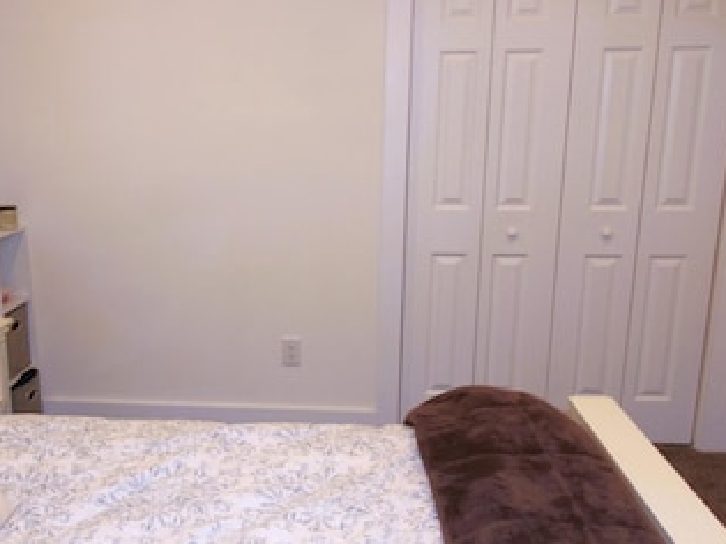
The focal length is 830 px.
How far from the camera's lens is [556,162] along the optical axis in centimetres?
335

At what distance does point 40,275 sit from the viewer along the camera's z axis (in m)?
3.36

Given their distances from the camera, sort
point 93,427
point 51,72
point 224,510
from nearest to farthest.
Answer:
point 224,510, point 93,427, point 51,72

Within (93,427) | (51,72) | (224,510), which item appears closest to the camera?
(224,510)

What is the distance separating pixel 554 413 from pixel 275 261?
1630mm

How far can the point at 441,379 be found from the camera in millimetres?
3523

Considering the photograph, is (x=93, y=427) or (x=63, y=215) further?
(x=63, y=215)

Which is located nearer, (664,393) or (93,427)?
(93,427)

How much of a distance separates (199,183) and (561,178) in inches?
55.5

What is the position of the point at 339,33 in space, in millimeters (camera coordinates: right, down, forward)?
(-96, -893, 3200)

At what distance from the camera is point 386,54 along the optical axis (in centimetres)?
321

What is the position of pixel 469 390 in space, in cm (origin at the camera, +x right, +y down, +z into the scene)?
(26, 30, 210)

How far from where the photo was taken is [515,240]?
11.2ft

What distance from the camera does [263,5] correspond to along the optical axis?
318cm

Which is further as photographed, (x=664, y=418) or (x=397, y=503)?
(x=664, y=418)

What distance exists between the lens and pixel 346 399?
3.50 meters

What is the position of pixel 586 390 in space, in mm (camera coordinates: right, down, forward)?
(904, 493, 3536)

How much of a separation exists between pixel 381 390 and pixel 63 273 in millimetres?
1418

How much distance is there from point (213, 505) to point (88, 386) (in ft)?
6.84

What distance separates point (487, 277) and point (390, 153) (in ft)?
2.10

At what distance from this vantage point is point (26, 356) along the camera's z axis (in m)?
3.32

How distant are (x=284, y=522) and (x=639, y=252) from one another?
230 cm

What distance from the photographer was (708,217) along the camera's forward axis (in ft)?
11.1
